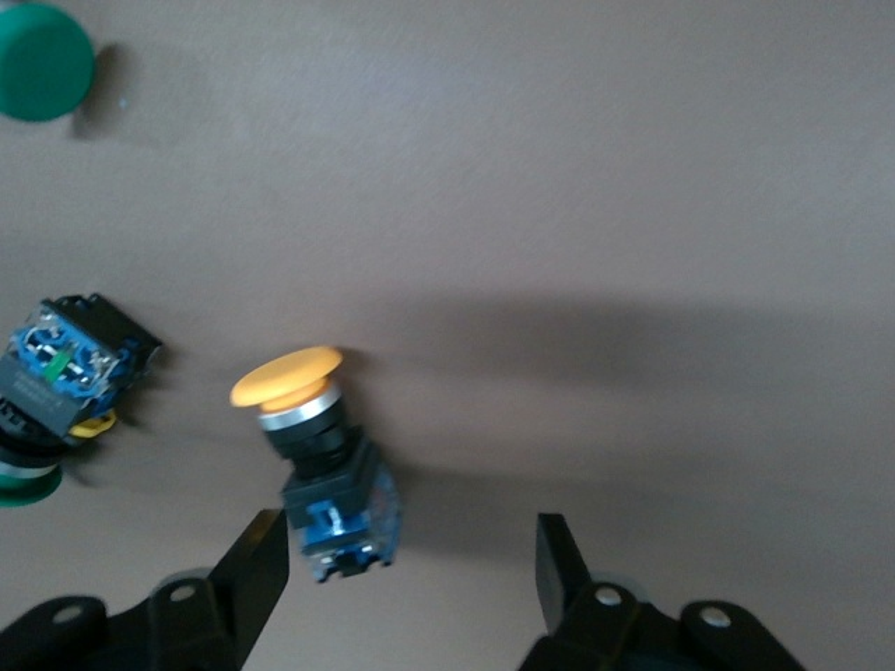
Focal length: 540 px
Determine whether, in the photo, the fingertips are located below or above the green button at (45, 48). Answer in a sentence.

In the photo, the fingertips are below the green button at (45, 48).

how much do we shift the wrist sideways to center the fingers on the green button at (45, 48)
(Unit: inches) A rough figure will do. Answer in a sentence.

Lining my fingers up with the green button at (45, 48) takes a sideways move of 5 inches left.

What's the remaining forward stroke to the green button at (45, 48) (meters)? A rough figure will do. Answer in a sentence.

Along the tool axis, the green button at (45, 48) sits beyond the tool tip by 0.02 meters.

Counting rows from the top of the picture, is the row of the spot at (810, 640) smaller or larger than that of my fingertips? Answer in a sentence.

The row number is larger for the spot at (810, 640).

